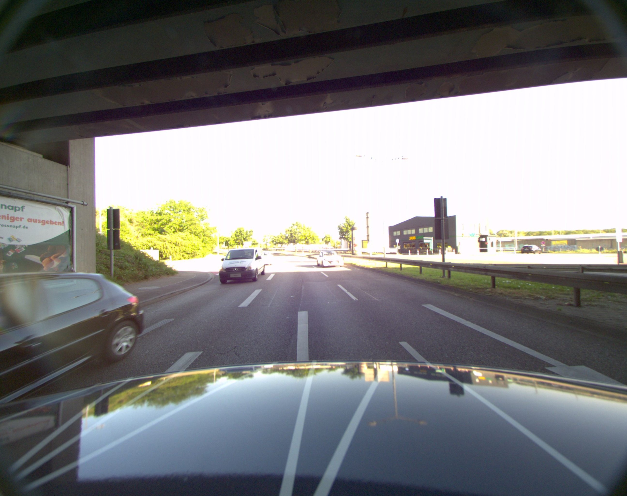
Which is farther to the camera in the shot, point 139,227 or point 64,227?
point 139,227

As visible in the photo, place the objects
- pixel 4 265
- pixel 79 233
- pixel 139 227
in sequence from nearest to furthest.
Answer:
pixel 4 265, pixel 79 233, pixel 139 227

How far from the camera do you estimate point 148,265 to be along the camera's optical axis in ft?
42.7

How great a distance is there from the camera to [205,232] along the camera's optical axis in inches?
2046

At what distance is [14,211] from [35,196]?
808 millimetres

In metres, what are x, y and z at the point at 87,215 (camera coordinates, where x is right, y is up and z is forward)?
(-8.46, 1.28, 8.21)

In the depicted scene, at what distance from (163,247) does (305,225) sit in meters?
28.7

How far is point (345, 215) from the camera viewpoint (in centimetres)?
5562

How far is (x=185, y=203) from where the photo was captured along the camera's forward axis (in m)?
54.7

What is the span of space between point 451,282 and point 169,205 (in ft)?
197

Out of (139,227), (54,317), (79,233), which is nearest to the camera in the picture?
(54,317)

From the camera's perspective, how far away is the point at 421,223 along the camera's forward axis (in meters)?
48.3

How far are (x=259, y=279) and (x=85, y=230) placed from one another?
789 centimetres

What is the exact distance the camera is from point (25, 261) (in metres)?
6.36

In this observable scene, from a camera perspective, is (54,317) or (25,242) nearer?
(54,317)

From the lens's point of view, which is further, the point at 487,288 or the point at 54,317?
the point at 487,288

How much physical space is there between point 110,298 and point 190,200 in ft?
199

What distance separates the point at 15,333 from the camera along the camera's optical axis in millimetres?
2386

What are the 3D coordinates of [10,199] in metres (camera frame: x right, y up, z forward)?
(-8.34, 1.39, 6.03)

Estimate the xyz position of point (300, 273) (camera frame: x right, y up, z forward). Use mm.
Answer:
(-1024, -1648, 15782)

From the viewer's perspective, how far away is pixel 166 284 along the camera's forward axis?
36.0 feet

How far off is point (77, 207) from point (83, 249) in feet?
5.57

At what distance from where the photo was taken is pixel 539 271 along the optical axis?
412 inches
